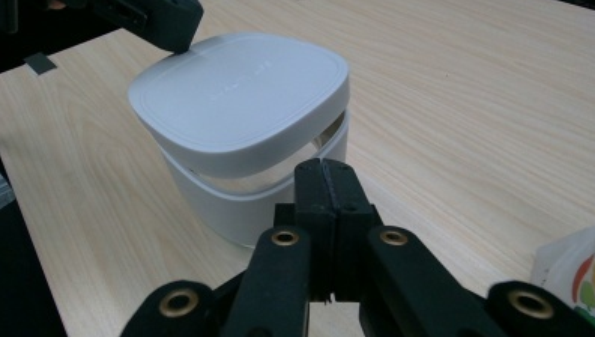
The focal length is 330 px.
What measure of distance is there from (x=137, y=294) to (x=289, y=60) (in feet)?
0.535

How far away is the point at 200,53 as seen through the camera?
5.81 inches

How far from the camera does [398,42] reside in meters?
0.362

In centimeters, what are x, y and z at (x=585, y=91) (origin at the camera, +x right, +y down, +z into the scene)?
(26.3, -7.1, 30.0)

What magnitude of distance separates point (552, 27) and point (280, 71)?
0.400 m

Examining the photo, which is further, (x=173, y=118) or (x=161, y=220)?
(x=161, y=220)

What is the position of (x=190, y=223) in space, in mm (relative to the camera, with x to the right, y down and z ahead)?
(-74, 38, 224)

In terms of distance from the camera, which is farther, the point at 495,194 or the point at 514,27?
the point at 514,27

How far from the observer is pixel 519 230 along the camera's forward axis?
0.213 meters

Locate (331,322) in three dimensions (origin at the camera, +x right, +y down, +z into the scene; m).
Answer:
(0.019, 0.085, 0.182)

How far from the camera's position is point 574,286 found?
0.143 meters

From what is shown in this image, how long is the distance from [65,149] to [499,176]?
0.350 metres

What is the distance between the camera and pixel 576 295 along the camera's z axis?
141mm

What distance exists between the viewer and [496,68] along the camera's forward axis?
12.84 inches

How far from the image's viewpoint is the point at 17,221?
306mm

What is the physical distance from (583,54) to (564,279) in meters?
0.299

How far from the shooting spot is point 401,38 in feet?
1.208

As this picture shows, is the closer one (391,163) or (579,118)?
(391,163)

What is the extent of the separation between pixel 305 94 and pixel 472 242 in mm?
159

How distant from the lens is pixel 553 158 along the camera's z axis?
0.250m

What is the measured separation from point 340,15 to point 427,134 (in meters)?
0.219

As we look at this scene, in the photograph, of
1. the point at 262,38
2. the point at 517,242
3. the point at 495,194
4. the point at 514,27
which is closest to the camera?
the point at 262,38

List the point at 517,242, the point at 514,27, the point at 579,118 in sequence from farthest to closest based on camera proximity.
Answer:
the point at 514,27
the point at 579,118
the point at 517,242
